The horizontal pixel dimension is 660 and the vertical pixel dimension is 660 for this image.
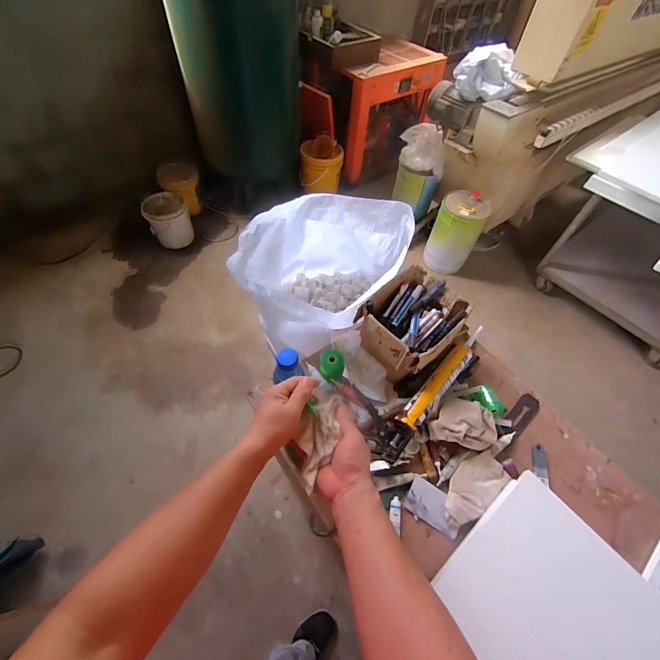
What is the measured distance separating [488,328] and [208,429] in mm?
1735

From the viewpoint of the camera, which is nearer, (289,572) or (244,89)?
(289,572)

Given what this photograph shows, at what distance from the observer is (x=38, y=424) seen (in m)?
1.511

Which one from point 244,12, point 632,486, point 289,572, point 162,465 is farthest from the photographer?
point 244,12

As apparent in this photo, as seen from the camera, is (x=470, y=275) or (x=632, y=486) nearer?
(x=632, y=486)

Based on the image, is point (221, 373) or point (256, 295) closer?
point (256, 295)

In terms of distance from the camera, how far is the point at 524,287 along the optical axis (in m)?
2.310

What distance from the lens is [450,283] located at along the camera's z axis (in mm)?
2068

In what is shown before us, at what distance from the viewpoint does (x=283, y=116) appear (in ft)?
7.211

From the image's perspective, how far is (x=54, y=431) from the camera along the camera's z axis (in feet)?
4.942

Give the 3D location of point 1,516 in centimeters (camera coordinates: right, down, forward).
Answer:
(-133.1, 75.3, 130.5)

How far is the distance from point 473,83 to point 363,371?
1870 millimetres

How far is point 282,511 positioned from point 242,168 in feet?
7.252

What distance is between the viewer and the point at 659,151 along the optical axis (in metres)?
1.522

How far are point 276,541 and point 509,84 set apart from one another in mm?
2489

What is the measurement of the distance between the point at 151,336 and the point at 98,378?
0.331 meters

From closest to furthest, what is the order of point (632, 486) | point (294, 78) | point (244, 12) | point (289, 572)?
point (632, 486) < point (289, 572) < point (244, 12) < point (294, 78)

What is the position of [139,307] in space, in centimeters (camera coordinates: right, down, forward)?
(-117.7, -14.1, 198.5)

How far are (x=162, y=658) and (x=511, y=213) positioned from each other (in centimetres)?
313.5

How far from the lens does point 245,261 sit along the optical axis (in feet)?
2.880

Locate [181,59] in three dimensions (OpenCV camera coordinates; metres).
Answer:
(-0.838, -1.522, 1.812)

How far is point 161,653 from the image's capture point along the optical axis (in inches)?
45.32

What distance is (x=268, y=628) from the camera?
1.180 metres
